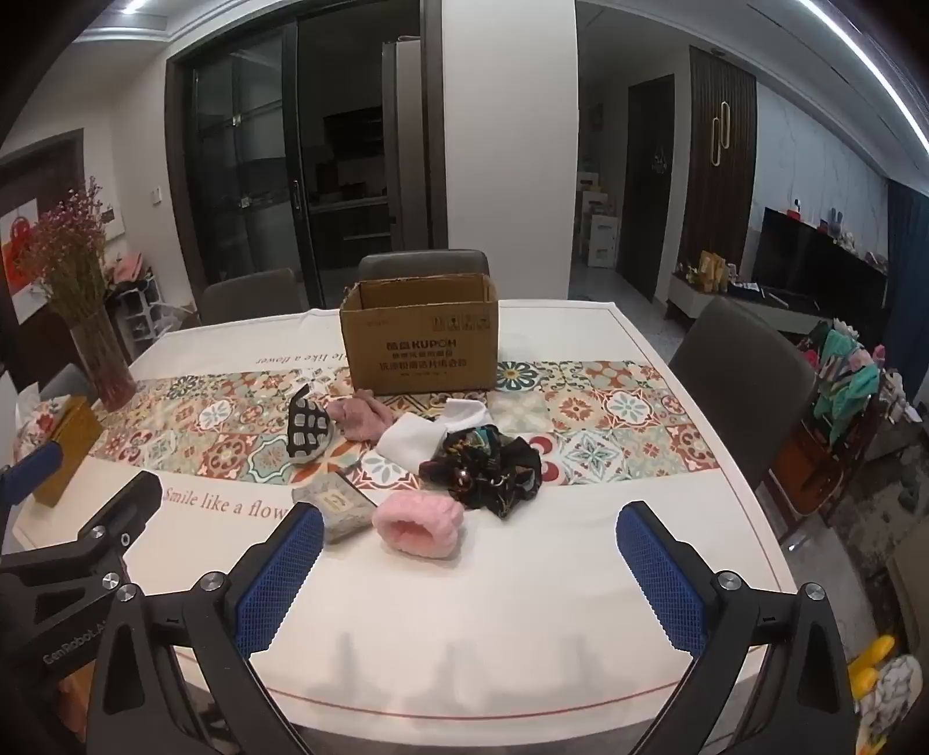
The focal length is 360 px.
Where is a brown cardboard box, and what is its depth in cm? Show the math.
Pixel: (411, 334)
Edge pixels: (343, 339), (498, 329)
Size in the image = √((498 - 343)² + (339 - 329)²) = 155 px
Physical size ≈ 22.7 cm
Distance from the camera = focal length · physical size / size in the image = 360 · 22.7 / 155 = 52.7 cm
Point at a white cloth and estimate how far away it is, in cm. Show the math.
Pixel: (411, 441)
Edge pixels: (397, 464), (423, 417)
Size in the image = √((423 - 397)² + (464 - 417)²) = 54 px
Physical size ≈ 7.2 cm
Distance from the camera = focal length · physical size / size in the image = 360 · 7.2 / 54 = 48.0 cm
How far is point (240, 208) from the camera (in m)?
1.431
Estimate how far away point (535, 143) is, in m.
1.254
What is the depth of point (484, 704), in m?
0.226
